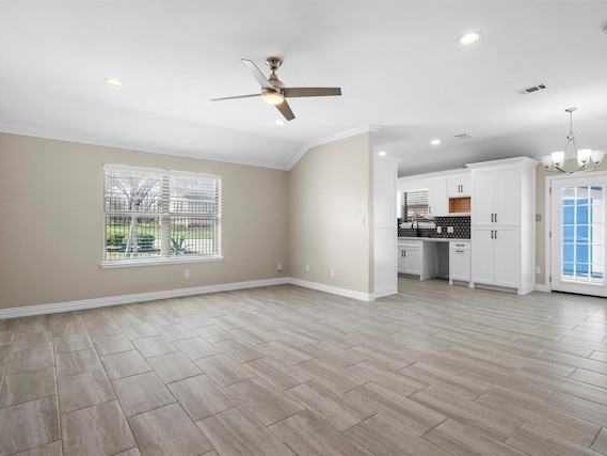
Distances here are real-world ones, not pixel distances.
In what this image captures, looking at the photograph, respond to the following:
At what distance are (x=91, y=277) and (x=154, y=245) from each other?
1.03m

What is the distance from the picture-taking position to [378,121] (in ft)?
16.2

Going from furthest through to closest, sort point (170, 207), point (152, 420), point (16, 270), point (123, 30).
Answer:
point (170, 207)
point (16, 270)
point (123, 30)
point (152, 420)

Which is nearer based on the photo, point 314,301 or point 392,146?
point 314,301

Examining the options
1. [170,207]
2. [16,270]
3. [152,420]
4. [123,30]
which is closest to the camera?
[152,420]

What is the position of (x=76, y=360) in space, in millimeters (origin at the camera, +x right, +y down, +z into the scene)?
(-2036, 1185, 3020)

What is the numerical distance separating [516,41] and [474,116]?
2.05m

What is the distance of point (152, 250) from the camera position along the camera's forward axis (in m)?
5.65

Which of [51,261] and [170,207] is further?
[170,207]

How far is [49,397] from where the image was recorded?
2.37 meters

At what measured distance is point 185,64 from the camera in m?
3.25

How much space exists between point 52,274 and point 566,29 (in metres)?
6.36

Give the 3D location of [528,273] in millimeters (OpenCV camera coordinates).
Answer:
(4134, 841, 6032)

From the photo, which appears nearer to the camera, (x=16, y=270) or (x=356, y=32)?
(x=356, y=32)

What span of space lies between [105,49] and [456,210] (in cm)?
710

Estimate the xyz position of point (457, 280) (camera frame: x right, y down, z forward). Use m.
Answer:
(3.18, 1.08, 6.82)

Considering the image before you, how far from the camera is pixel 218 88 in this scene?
3.78 meters

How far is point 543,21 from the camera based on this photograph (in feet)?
8.24

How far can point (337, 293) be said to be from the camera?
582 cm

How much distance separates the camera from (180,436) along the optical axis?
1.91 m

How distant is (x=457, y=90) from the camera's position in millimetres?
3802

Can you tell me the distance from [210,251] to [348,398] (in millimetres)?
4518

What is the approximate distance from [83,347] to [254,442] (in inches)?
95.1
